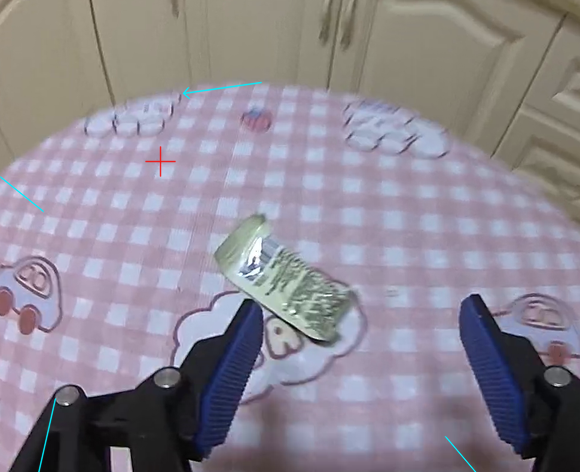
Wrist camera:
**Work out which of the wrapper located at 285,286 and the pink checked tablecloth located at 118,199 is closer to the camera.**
The wrapper

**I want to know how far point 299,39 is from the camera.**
About 70.6 cm

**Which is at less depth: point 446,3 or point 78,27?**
Point 446,3

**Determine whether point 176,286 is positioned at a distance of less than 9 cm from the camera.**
No

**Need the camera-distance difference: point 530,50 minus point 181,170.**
About 26.8 cm

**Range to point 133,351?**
About 16.3 cm

